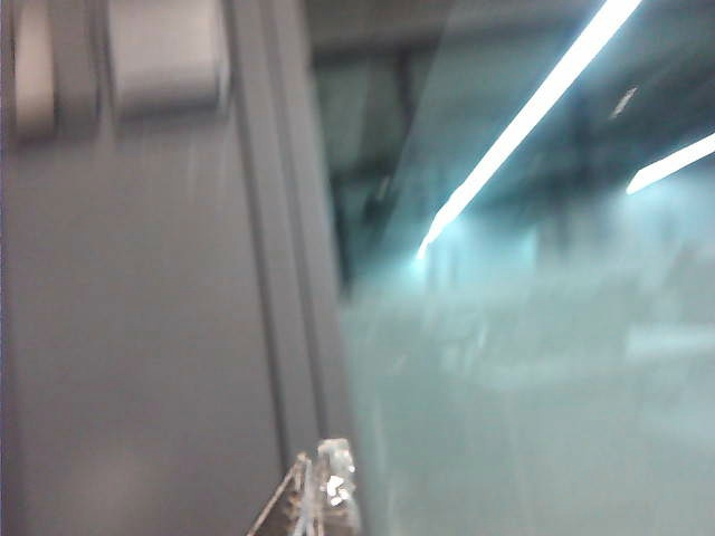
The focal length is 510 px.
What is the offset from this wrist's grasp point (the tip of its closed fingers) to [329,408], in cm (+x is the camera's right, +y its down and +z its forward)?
(-1.8, 7.3, 29.8)

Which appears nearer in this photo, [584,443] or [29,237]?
[29,237]

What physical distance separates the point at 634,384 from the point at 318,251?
0.648 metres

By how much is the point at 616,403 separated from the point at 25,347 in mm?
780

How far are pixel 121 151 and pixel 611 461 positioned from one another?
2.490 feet

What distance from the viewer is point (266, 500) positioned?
1.257ft

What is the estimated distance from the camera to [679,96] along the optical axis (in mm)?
1738

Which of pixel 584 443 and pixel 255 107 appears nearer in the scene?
pixel 255 107

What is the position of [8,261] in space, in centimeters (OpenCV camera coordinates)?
(-27.5, -0.4, 39.5)

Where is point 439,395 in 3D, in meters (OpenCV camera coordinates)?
(0.114, 0.194, 0.763)

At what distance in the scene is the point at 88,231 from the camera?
15.80 inches

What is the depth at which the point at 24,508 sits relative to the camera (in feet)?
1.209

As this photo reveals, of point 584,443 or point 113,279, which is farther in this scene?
point 584,443

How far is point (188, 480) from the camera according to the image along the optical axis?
382 millimetres

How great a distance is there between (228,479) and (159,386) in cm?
8.8

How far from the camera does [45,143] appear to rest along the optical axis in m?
0.406

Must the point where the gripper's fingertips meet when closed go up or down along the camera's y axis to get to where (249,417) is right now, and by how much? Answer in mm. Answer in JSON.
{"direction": "down", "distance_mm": 79}

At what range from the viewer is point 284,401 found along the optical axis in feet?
1.291

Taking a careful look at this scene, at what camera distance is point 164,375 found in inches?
15.41

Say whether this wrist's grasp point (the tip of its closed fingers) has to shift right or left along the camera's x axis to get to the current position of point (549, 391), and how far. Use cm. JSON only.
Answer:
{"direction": "right", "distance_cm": 29.5}

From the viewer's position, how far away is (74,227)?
0.401 m

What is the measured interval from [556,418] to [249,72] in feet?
2.134

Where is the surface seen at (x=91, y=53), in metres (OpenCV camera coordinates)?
(-0.217, -0.170, 0.406)

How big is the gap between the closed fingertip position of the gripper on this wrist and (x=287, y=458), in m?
0.316

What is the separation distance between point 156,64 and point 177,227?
12.9 cm
